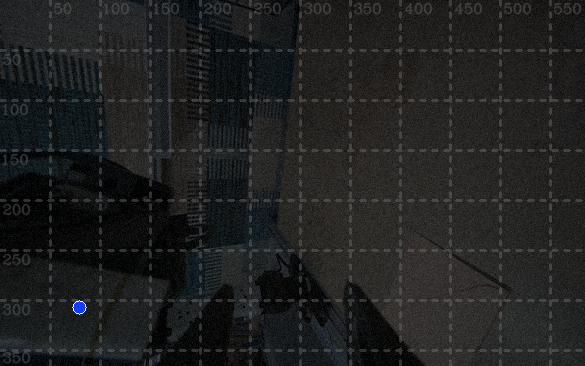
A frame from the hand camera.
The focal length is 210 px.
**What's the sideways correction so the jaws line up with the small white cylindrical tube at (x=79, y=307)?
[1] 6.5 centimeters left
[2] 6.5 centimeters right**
[1] 6.5 centimeters left

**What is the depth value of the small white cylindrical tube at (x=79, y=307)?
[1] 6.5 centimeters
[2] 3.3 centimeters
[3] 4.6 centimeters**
[1] 6.5 centimeters

